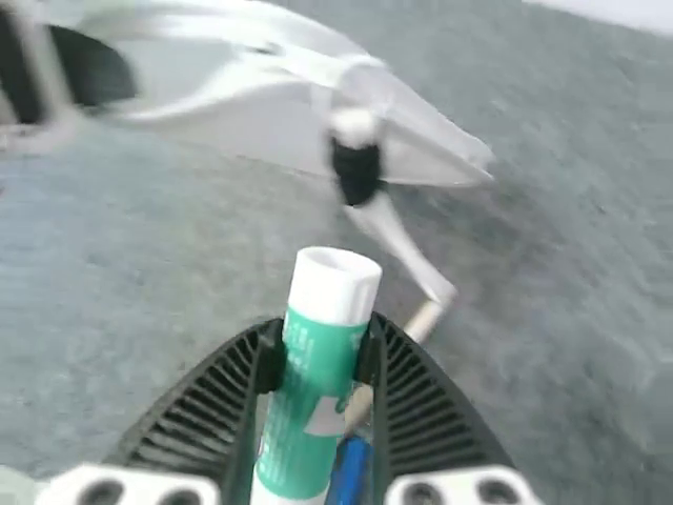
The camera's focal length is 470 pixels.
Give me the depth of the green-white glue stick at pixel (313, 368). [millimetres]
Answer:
Somewhere near 120 millimetres.
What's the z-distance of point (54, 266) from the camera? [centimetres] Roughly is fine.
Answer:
Depth: 36 centimetres.
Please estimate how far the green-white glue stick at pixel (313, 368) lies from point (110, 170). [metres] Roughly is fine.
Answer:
Approximately 0.35 metres.
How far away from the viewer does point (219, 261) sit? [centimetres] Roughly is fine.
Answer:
About 34 centimetres.
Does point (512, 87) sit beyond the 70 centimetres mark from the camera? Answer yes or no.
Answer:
No.
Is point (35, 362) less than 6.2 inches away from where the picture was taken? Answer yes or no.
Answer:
No.
